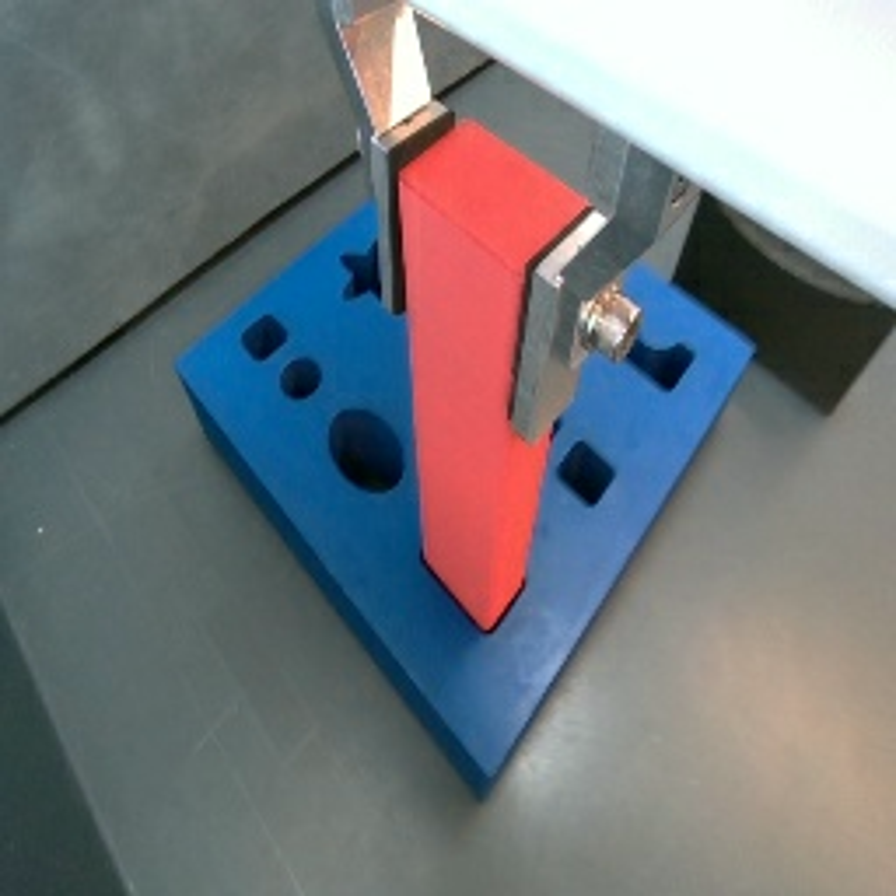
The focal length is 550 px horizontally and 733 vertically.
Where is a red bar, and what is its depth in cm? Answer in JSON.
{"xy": [477, 211], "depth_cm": 12.9}
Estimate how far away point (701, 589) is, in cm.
29.5
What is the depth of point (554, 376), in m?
0.135
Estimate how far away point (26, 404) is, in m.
0.352
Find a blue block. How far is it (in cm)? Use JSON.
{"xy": [631, 435], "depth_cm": 27.8}
